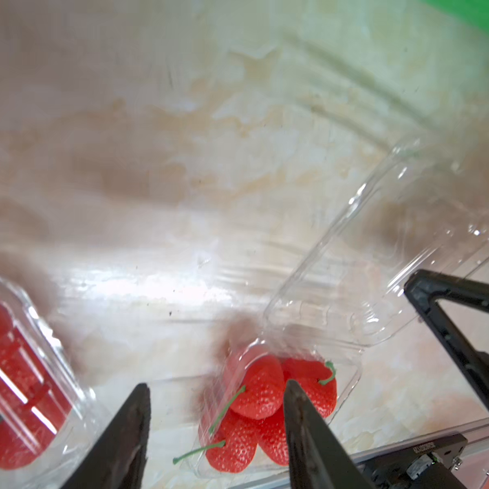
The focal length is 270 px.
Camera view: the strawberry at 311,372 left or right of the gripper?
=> right
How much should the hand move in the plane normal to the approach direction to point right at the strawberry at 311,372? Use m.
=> right by 0.065 metres, down by 0.067 metres
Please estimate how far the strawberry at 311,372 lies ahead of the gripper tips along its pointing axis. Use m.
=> 0.062 metres
